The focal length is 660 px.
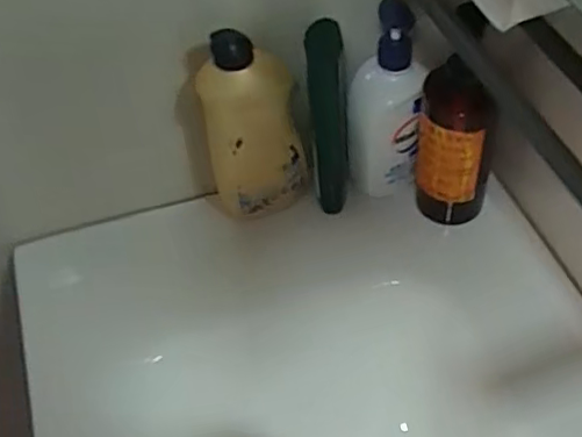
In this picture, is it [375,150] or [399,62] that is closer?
[399,62]

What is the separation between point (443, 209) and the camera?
2.142ft

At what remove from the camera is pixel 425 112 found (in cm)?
61.1

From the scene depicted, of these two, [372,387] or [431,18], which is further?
[372,387]

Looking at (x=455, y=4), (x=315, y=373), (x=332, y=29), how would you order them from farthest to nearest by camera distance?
(x=315, y=373) → (x=332, y=29) → (x=455, y=4)

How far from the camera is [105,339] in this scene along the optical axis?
676mm

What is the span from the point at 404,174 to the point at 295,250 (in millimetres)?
138

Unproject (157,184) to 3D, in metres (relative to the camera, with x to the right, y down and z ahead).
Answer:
(-0.130, -0.033, 0.698)

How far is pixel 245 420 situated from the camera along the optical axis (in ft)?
2.087

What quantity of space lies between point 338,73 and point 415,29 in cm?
8.2

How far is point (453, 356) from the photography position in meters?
0.598

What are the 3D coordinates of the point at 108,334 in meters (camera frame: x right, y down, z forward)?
(-0.176, 0.115, 0.679)

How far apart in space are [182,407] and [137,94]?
289mm

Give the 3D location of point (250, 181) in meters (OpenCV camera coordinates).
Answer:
(-0.036, -0.033, 0.638)

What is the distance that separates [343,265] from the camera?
0.669 metres

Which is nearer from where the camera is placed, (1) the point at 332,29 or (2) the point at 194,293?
(1) the point at 332,29

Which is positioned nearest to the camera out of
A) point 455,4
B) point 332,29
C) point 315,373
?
point 455,4

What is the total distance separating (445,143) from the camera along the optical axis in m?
0.576

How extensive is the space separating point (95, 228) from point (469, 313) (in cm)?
38.4

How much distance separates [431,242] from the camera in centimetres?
65.5

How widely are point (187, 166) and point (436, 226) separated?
0.257 meters

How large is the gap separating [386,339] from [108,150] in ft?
1.048

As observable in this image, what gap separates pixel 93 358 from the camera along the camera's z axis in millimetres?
668
